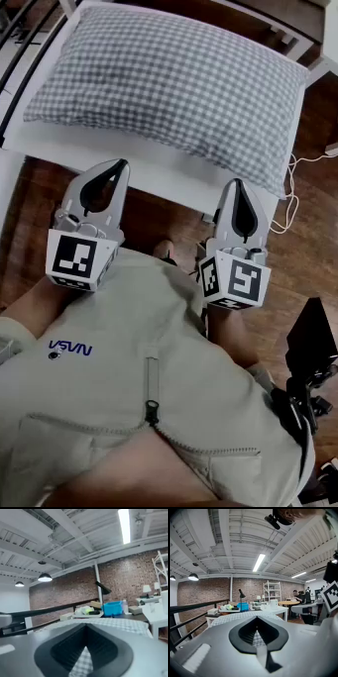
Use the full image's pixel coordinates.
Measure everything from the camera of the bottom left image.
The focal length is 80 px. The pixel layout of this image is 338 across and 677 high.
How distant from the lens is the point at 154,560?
215.7 centimetres

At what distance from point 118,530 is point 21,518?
2.649 metres

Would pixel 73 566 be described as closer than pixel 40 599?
Yes

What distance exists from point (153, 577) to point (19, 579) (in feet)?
26.151

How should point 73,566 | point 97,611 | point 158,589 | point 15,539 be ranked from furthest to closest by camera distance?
point 73,566 > point 158,589 > point 15,539 > point 97,611

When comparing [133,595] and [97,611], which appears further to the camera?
[133,595]

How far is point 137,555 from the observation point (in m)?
2.520

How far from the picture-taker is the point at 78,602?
198.9 cm

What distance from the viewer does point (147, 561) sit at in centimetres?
234.4

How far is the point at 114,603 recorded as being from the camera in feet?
4.987

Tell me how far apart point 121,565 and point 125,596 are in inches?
46.71

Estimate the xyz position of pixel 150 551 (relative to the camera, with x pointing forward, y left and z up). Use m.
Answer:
(2.247, -2.466, 1.447)

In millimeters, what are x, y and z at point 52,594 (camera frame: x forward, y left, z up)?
(4630, 1830, -82)

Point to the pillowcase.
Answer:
(120,623)

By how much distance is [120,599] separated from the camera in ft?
9.337

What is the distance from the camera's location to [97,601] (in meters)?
3.203

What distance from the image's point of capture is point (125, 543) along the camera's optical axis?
1894mm

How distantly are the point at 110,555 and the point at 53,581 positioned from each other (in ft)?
11.170
